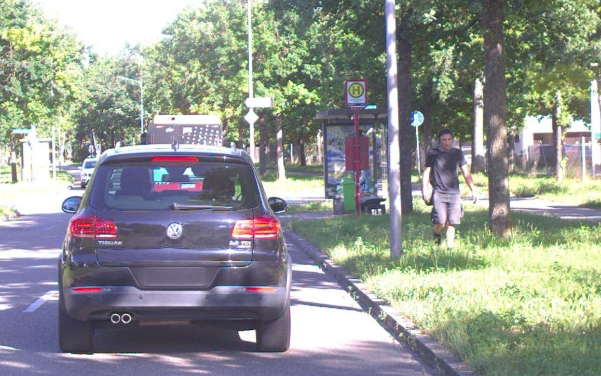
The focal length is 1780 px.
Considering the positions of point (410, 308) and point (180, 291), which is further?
point (410, 308)

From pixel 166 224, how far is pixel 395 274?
8156 millimetres

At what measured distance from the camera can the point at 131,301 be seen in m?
12.9

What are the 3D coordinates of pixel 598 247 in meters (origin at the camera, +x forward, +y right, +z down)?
(24.66, 4.10, 0.82)

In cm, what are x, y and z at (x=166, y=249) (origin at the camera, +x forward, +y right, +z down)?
(1306, -98, 45)

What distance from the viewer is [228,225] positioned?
13276 millimetres

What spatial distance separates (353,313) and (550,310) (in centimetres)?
351

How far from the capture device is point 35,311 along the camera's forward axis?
59.5ft

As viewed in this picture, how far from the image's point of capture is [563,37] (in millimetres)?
37220

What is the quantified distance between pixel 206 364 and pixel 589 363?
3270mm

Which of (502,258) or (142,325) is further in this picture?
(502,258)

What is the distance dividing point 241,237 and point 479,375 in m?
2.09

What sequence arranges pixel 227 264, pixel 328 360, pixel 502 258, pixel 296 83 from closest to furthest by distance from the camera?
1. pixel 227 264
2. pixel 328 360
3. pixel 502 258
4. pixel 296 83

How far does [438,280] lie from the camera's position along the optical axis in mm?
19375

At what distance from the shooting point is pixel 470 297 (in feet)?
53.9

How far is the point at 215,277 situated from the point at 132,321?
79 centimetres

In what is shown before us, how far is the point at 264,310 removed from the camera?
13108 millimetres

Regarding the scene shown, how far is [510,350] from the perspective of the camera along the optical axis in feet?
40.8

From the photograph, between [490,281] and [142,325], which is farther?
[490,281]

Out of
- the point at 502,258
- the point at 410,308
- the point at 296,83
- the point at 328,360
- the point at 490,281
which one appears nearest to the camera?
the point at 328,360

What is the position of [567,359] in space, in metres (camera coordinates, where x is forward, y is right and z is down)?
(11.71, 1.74, 1.11)

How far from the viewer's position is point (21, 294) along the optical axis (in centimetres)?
2066

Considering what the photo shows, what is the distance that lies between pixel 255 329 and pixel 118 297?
1240mm
